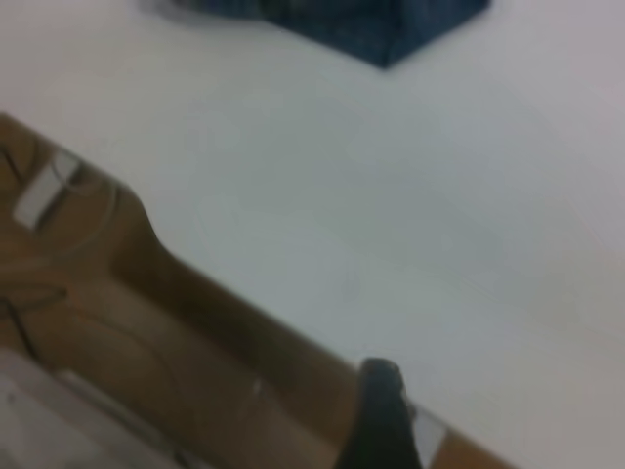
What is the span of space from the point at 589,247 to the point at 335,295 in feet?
0.559

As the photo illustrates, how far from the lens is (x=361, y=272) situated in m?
0.399

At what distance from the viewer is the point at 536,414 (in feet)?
1.195

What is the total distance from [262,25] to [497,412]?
1.081 feet

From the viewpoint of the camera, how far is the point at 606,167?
413 mm

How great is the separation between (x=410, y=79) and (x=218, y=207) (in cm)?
17.2

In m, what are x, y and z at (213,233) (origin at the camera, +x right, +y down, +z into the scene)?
(-0.066, -0.005, 0.415)

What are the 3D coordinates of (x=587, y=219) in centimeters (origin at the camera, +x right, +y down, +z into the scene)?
(18.8, -1.4, 40.2)

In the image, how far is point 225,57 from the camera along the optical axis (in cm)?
46.2

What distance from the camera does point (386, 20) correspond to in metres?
0.452

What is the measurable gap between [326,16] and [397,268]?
207 millimetres

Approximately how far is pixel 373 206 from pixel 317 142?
0.212 feet

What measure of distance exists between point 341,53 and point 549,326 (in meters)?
0.247

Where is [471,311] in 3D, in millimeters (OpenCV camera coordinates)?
(106, 46, 387)

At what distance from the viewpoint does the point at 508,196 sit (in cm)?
41.0

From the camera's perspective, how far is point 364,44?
1.473 feet

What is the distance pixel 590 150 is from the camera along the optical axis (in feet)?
1.370

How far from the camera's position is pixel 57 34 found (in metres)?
0.476
